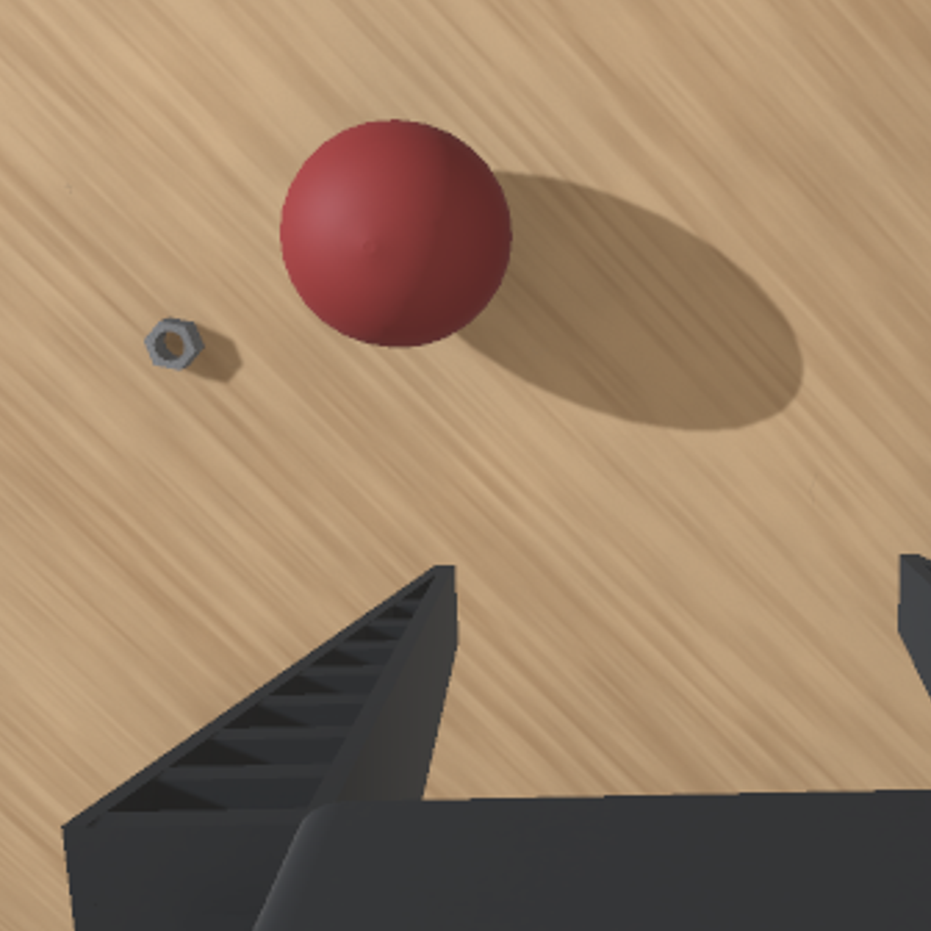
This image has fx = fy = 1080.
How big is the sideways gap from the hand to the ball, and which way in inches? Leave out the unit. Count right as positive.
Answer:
-2.3
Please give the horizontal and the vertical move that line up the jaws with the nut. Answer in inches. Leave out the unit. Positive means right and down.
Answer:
(-5.3, -0.5)
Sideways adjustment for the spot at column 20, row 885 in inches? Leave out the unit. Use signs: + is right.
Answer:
-7.8
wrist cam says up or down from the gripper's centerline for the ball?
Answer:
up
